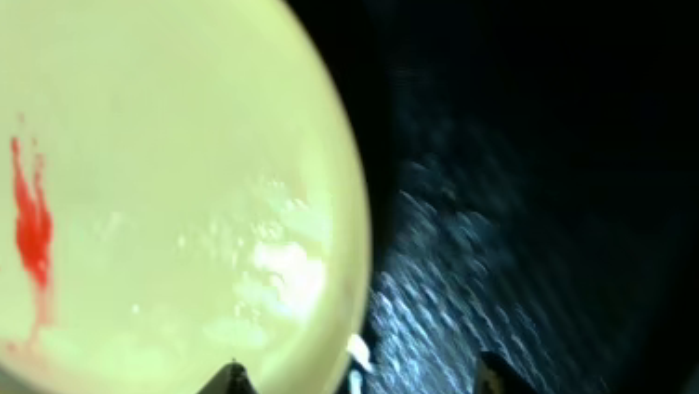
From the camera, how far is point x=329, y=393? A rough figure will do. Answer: 18 cm.
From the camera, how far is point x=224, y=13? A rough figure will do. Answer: 15 cm.
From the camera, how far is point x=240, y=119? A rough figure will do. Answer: 16 cm.
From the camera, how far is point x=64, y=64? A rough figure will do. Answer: 17 cm.
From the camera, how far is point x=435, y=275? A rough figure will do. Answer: 16 cm.
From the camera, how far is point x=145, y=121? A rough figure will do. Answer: 17 cm.
